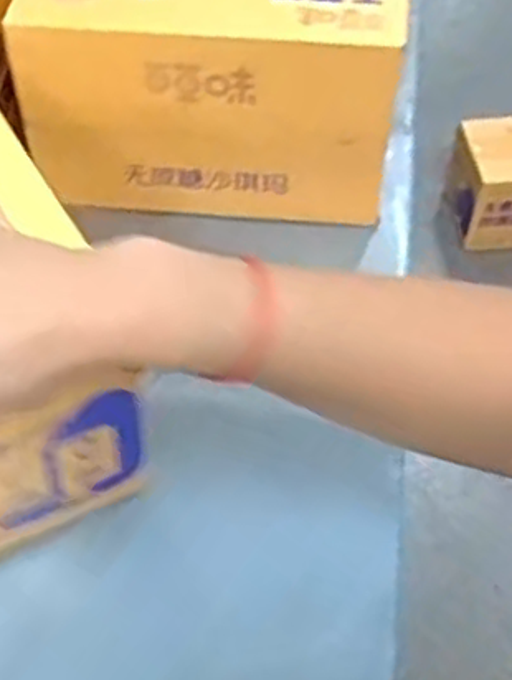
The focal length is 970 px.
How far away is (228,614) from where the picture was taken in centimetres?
45.7

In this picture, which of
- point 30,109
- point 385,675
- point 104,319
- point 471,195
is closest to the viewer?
point 104,319

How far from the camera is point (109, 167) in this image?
0.587 metres

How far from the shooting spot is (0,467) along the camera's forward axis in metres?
0.415

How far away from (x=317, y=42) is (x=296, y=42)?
0.011 m

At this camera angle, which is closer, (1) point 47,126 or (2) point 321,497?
(2) point 321,497

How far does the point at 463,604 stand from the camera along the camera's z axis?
3.418 feet

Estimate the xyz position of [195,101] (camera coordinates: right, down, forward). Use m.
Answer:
(-0.034, -0.134, 0.549)

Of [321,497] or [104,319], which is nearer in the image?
[104,319]

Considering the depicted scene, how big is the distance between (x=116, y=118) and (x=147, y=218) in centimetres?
7.3

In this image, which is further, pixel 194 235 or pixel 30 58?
pixel 194 235

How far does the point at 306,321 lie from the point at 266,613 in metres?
0.177

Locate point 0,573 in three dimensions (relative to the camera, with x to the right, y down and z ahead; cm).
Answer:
(-12.6, 11.5, 46.7)

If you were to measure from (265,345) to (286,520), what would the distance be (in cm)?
16.0

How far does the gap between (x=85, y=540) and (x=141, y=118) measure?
0.243 metres

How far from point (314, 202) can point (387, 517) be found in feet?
0.684

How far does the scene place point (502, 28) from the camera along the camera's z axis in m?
1.960

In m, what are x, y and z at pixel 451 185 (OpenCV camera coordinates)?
(0.278, -0.219, 1.399)

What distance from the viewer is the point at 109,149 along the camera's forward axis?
1.898 feet

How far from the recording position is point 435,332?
343mm

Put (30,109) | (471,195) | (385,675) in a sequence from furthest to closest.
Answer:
(471,195) → (30,109) → (385,675)

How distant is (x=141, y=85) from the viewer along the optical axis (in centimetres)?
54.2

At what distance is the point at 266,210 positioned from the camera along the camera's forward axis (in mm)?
603
